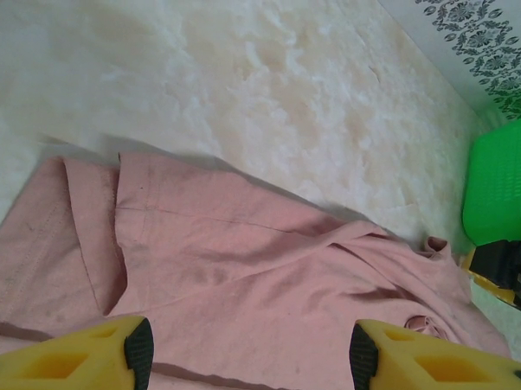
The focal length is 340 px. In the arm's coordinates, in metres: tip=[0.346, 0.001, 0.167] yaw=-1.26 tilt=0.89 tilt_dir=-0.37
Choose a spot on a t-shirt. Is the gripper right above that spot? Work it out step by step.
T-shirt: pixel (238, 258)
Going straight down, the gripper lands at: (103, 302)
Offset right in the picture ≈ 0.089 m
Offset up in the picture ≈ 0.030 m
Picture right, in the arm's axes = (cos(yaw), sin(yaw)) = (cos(-1.26), sin(-1.26)) = (0.306, -0.952)
Picture up, in the arm's axes = (-sin(yaw), cos(yaw)) = (0.952, 0.306)
Move = offset right × picture right + offset up × picture up = 0.089 × (0.306, -0.952) + 0.030 × (0.952, 0.306) = (0.056, -0.076) m
Target = tip + move = (0.346, 0.001) + (0.056, -0.076) = (0.402, -0.075) m
Distance to move = √(0.056² + (-0.076)²) = 0.094 m
Lined up (within 0.02 m)? 0.094 ≥ 0.02, so no
